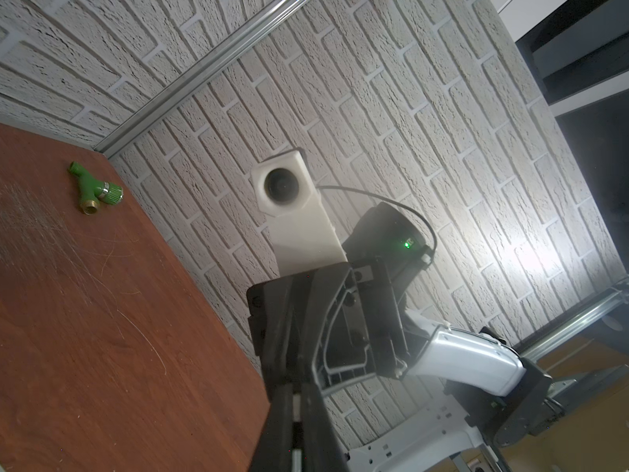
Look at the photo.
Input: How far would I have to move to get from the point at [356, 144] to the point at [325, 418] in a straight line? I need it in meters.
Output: about 0.638 m
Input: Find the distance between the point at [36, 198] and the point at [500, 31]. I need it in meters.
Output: about 0.955 m
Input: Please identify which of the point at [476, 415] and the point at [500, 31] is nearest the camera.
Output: the point at [476, 415]
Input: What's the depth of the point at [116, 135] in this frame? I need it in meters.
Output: about 0.614 m
